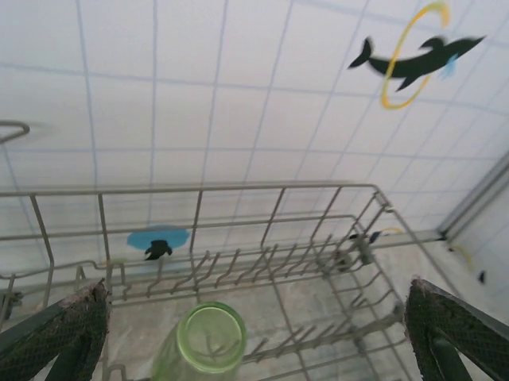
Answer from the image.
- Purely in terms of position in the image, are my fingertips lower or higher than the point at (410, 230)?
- The fingertips are lower in the image.
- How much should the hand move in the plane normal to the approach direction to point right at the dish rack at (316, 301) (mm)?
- You'd move 95 mm to the right and 298 mm down.
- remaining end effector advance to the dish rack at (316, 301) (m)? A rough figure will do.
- 0.28 m from the fingertips.
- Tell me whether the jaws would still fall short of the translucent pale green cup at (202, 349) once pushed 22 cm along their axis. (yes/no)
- No.
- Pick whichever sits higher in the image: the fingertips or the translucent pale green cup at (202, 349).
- The fingertips are higher in the image.
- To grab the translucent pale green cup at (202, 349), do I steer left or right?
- Looks like left.
